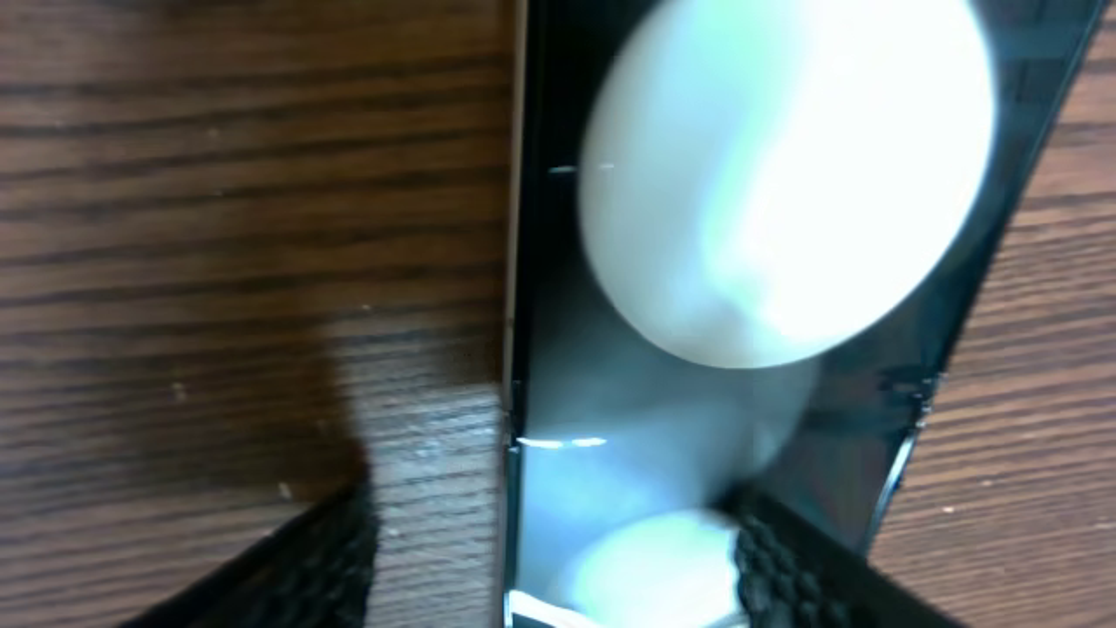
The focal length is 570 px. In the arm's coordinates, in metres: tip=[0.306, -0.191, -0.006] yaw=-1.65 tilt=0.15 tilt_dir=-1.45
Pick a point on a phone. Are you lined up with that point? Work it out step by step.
Phone: pixel (646, 430)
Where the gripper would land: (553, 513)
Gap right in the image ~ 0.015 m
Gap up in the image ~ 0.017 m
Image right, in the arm's axes = (cos(yaw), sin(yaw)) = (cos(-1.65), sin(-1.65)) = (-0.079, -0.997)
Image up, in the arm's axes = (-sin(yaw), cos(yaw)) = (0.997, -0.079)
Move = gap right * image right + gap up * image up = 0.015 * (-0.079, -0.997) + 0.017 * (0.997, -0.079) = (0.016, -0.016) m
New position = tip + move = (0.306, -0.191) + (0.016, -0.016) = (0.322, -0.207) m
Length of the move = sqrt(0.016**2 + (-0.016)**2) = 0.023 m
Lined up (within 0.02 m)? 0.023 >= 0.02, so no
